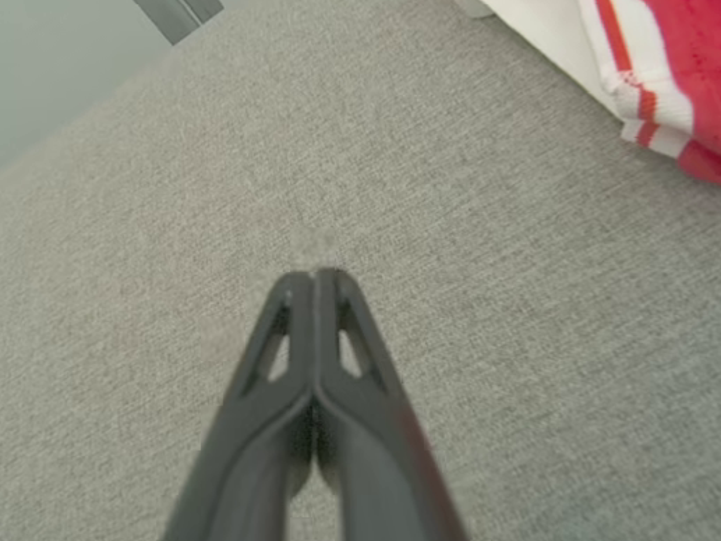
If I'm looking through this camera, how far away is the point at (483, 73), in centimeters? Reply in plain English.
The z-distance from the camera to the point at (483, 73) is 23.7 cm.
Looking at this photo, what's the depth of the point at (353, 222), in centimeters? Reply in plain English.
Seen from the camera, the point at (353, 222) lies at a depth of 22.6 cm.
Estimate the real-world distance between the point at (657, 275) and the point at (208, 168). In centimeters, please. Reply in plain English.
The distance of the point at (657, 275) from the point at (208, 168) is about 18.2 cm.
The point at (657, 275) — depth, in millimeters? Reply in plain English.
From the viewpoint of this photo, the point at (657, 275) is 171 mm away.
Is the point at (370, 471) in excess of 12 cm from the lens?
No
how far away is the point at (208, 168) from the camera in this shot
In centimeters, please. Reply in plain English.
The range from the camera to the point at (208, 168) is 28.6 cm.
